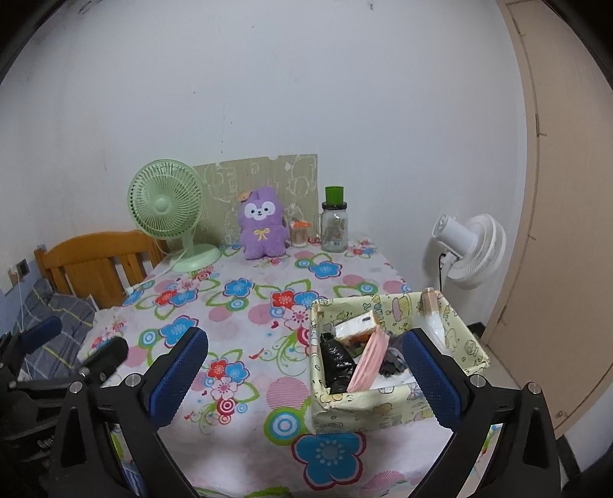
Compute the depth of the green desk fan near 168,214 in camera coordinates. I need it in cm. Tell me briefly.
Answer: About 50.8 centimetres.
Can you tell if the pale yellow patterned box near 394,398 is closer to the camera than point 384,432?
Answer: Yes
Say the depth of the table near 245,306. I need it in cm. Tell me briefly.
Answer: About 47.0 centimetres from the camera.
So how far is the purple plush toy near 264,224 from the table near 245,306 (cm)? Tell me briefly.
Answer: About 27.3 centimetres.
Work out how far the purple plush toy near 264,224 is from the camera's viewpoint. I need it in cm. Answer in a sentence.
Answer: I'd estimate 65.8 centimetres.
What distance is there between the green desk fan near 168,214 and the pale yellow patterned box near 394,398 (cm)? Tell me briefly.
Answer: Around 58.7 centimetres.
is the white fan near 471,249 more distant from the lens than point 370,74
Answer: Yes
